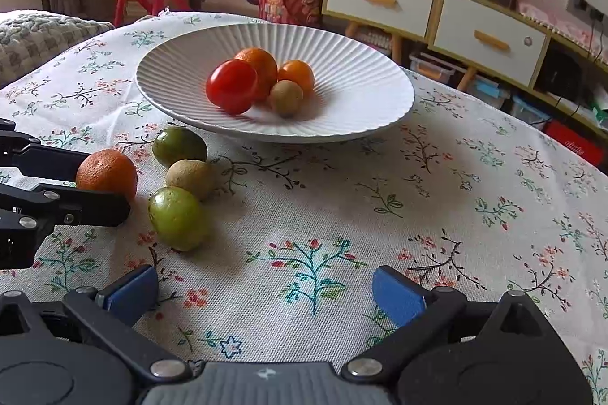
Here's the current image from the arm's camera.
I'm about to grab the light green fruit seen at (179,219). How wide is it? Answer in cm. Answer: About 2.5 cm.
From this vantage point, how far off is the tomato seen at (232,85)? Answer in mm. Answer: About 207 mm from the camera.
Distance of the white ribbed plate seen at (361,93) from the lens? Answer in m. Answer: Roughly 0.244 m.
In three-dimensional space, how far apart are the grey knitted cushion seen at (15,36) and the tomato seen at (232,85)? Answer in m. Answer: Roughly 0.359 m in a straight line.
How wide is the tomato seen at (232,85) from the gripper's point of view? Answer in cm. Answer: Looks like 3.2 cm.
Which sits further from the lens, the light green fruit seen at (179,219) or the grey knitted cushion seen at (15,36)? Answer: It would be the grey knitted cushion.
